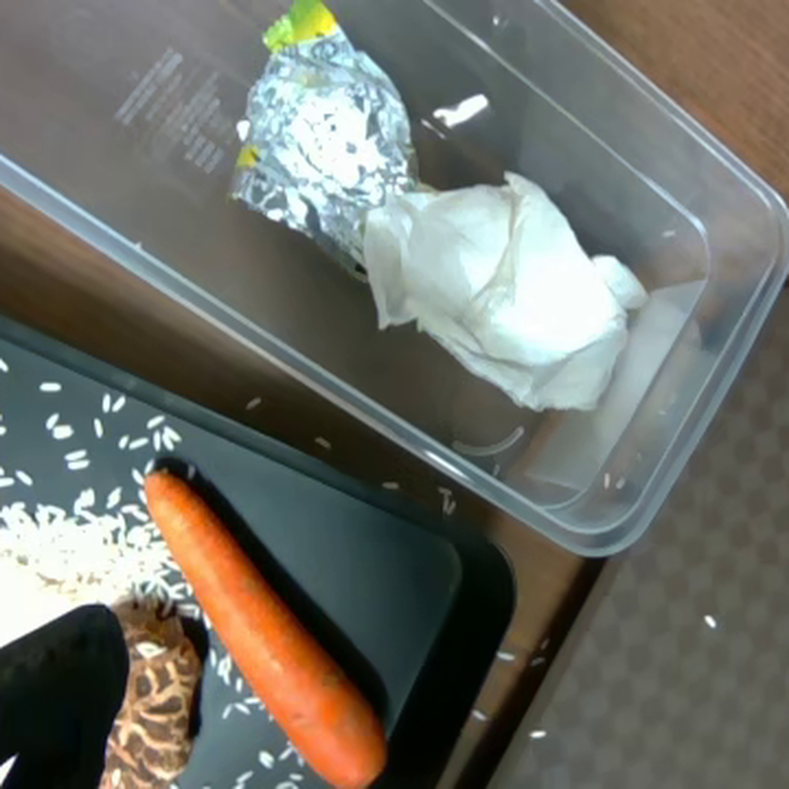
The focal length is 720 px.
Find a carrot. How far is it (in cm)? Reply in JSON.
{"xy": [323, 713], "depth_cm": 25.2}
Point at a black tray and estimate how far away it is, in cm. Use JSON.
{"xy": [382, 555], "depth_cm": 28.6}
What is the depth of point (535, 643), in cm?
30.6
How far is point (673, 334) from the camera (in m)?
0.256
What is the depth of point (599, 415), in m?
0.267
